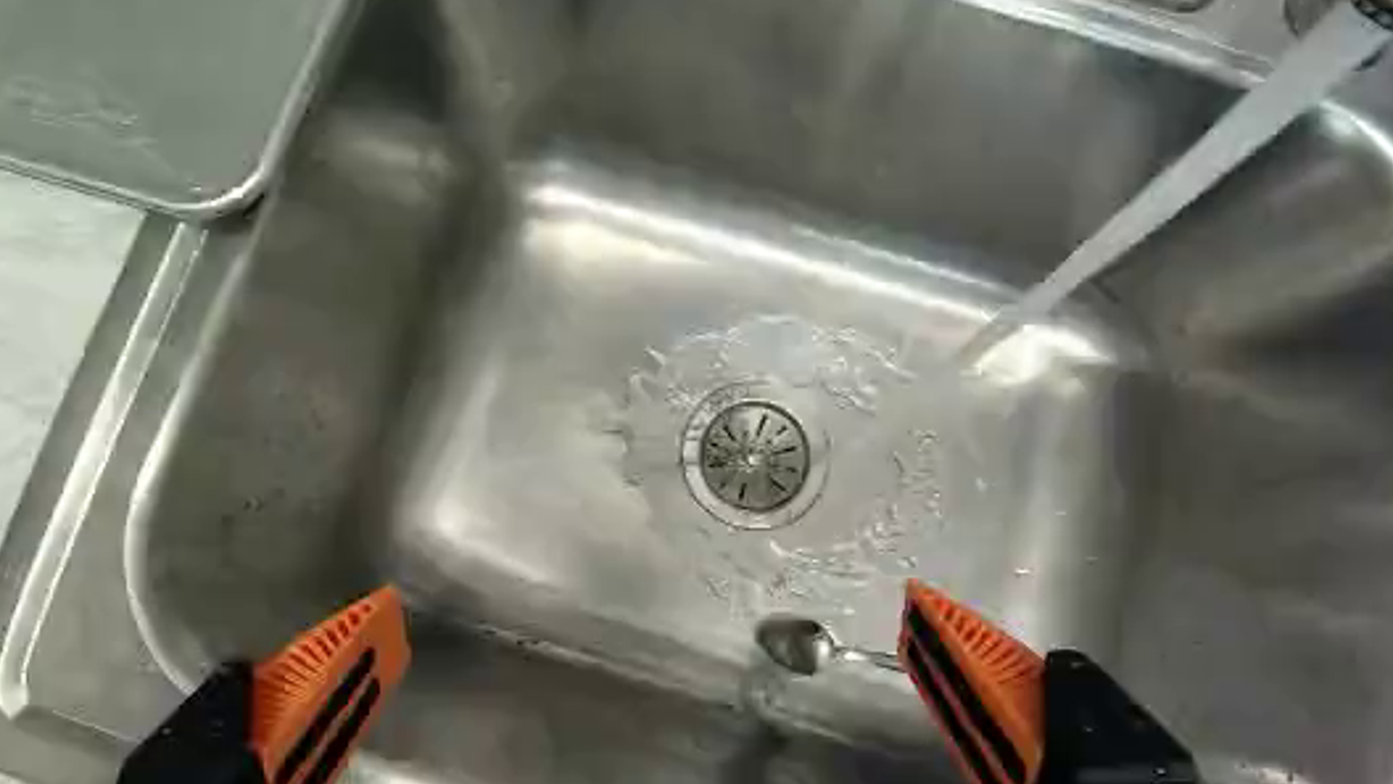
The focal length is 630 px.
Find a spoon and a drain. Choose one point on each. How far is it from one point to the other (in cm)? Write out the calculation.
Spoon: pixel (790, 640), depth ≈ 46.3 cm
Drain: pixel (755, 455), depth ≈ 48.7 cm
Difference across the image ≈ 13.8 cm
Depth difference = 48.7 - 46.3 = 2.4 cm
Distance = sqrt(difference across the image^2 + depth difference^2) = sqrt(13.8^2 + 2.4^2) = 14.0 cm
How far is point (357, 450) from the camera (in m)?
0.393
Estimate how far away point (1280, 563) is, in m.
0.327
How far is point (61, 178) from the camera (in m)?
0.249
